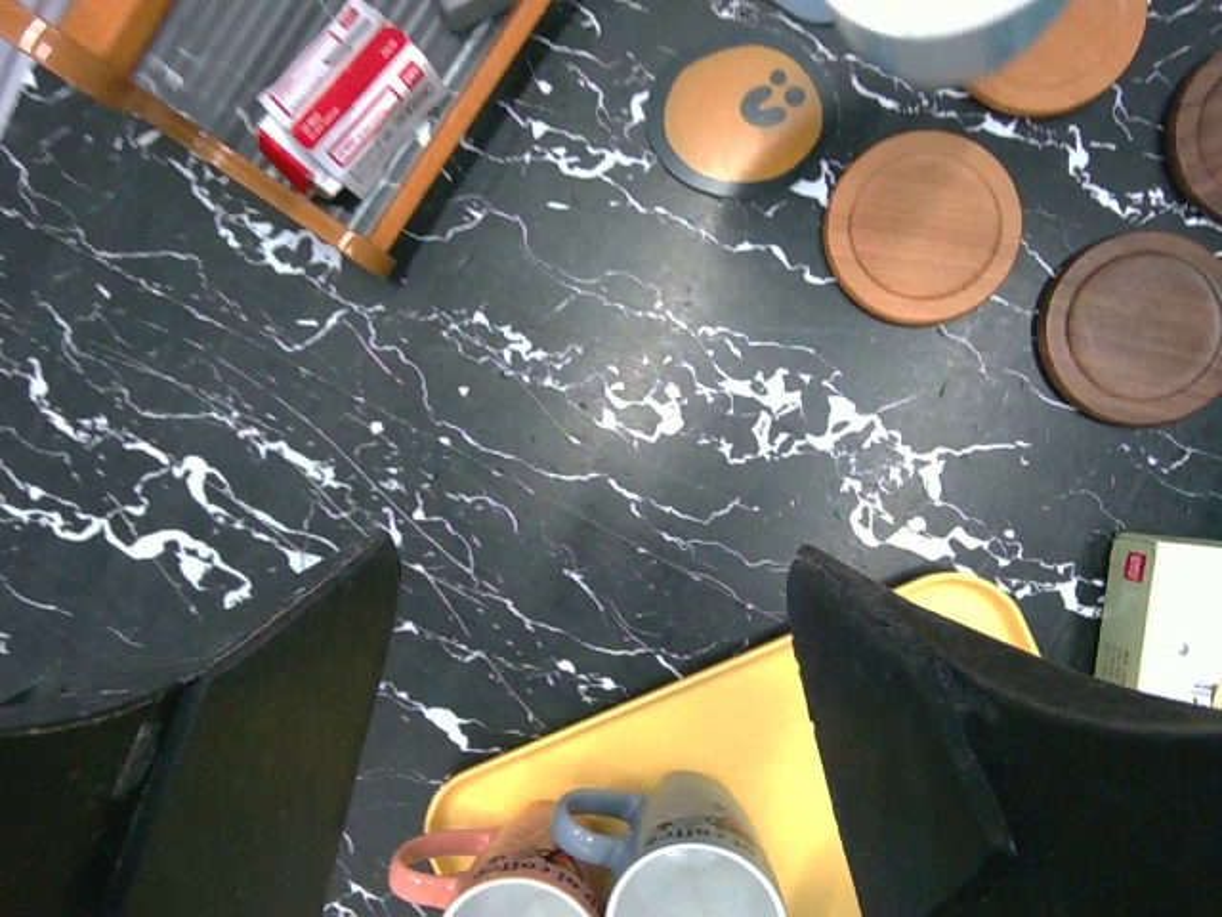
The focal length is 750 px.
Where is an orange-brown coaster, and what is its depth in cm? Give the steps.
Location: (923, 228)
Edges: (825, 228), (1020, 228)
Apparent size = 1020 − 825 = 195 px
Real size ≈ 8.9 cm
Depth = focal length × real size ÷ apparent size = 750 × 8.9 ÷ 195 = 34.2 cm
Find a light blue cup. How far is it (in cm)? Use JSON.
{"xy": [948, 58], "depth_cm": 20.5}
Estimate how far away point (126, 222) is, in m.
0.389
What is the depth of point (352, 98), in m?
0.338
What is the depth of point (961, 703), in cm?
7.7
